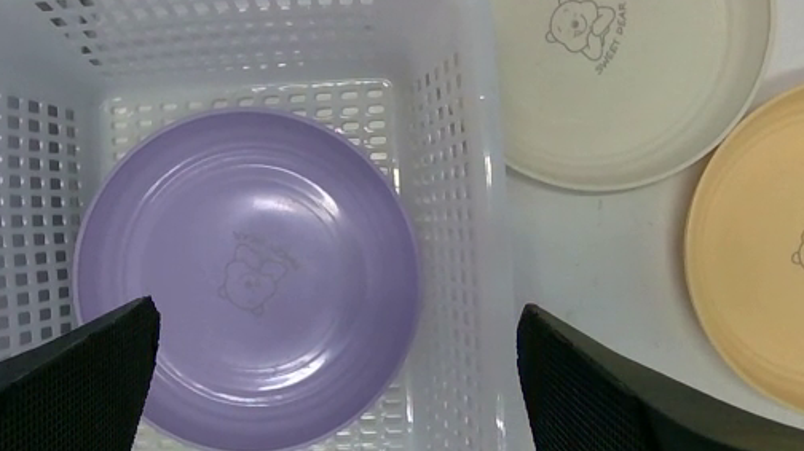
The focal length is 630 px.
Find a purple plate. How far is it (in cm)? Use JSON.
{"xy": [270, 246], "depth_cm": 37.6}
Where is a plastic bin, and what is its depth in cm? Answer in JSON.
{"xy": [58, 58], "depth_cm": 33.4}
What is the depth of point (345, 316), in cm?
37.0
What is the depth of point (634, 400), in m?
0.086
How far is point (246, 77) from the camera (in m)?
0.375
